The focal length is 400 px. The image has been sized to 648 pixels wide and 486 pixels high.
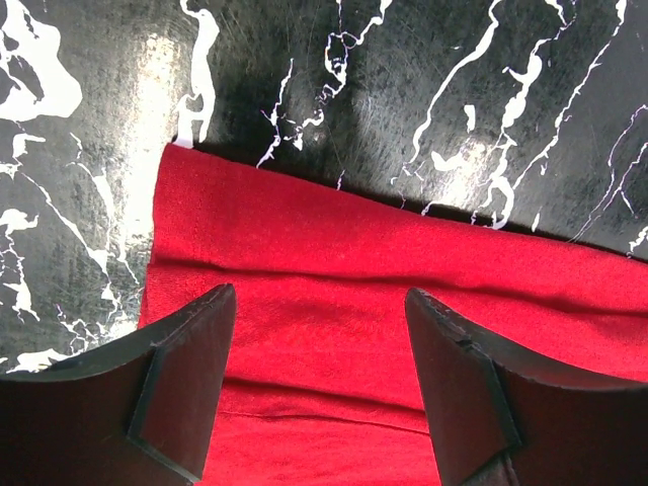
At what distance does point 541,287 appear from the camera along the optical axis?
8.22 inches

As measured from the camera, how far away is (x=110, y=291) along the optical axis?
0.598 ft

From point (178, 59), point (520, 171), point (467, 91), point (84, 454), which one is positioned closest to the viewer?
point (84, 454)

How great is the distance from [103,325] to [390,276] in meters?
0.142

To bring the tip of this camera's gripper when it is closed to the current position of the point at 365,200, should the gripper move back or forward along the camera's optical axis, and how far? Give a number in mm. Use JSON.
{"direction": "forward", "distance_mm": 21}

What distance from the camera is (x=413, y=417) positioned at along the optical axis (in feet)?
0.816

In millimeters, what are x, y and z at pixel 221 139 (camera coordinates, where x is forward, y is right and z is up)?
(156, -41, 43)

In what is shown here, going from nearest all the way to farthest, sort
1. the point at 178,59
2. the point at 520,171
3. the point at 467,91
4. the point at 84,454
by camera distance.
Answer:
the point at 84,454 → the point at 178,59 → the point at 467,91 → the point at 520,171

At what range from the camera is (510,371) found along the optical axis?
0.073m

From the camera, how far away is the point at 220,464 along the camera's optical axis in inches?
9.51

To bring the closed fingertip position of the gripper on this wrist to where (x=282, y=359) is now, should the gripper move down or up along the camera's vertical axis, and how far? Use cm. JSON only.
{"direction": "down", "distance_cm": 4.1}

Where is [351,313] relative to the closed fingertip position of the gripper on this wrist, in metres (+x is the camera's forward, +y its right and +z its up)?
(0.046, 0.015, -0.014)

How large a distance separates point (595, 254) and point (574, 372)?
0.540 ft

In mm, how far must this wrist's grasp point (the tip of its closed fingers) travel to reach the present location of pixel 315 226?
33

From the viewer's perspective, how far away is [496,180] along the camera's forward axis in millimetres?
183

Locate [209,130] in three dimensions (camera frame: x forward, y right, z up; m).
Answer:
(0.154, -0.046, 0.046)

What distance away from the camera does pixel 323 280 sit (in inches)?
7.35

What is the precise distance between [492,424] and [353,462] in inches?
8.57

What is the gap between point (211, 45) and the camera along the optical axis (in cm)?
14.0

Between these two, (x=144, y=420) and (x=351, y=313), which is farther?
(x=351, y=313)

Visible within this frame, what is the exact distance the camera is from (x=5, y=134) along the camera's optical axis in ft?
0.473

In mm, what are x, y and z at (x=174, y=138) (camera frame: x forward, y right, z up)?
(154, -59, 42)

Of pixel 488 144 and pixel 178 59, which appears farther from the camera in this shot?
pixel 488 144

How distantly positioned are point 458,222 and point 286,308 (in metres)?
0.089

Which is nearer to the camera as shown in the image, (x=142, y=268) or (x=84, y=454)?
(x=84, y=454)

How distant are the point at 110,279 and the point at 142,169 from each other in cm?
5.7

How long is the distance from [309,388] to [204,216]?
12.2cm
